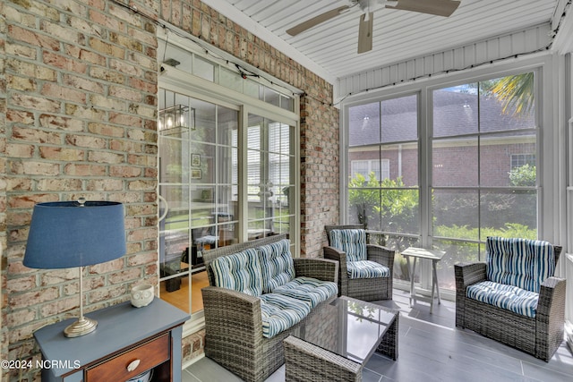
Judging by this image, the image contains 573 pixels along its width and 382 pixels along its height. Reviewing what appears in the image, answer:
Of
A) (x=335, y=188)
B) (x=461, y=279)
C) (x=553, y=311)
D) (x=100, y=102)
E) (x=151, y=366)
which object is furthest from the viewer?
(x=335, y=188)

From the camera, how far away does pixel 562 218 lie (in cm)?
282

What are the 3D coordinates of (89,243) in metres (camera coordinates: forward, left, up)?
(1.24, 0.90, -0.24)

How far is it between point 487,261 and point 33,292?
3.90 m

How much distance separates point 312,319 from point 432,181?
101 inches

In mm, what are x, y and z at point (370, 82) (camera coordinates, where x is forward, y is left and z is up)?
(4082, -1264, 1636)

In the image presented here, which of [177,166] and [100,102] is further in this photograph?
[177,166]

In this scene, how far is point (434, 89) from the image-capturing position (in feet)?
11.9

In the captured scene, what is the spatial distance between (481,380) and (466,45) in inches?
140

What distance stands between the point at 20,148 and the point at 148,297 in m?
1.08

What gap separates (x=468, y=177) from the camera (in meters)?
3.38

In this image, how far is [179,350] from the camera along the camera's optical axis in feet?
5.20

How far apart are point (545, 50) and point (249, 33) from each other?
317 centimetres

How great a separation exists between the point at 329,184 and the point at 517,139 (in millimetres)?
2314

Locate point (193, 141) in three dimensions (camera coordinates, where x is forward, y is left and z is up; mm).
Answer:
(2420, 830, 441)

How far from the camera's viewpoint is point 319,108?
3.95 metres

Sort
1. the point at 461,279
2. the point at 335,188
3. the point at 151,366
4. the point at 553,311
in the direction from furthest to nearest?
the point at 335,188 → the point at 461,279 → the point at 553,311 → the point at 151,366

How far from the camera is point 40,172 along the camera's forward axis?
150 cm

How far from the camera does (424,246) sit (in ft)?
12.0

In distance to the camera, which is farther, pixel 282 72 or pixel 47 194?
pixel 282 72

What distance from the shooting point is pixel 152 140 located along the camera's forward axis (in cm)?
198

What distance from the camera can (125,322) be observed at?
4.93ft

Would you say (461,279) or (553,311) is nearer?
(553,311)
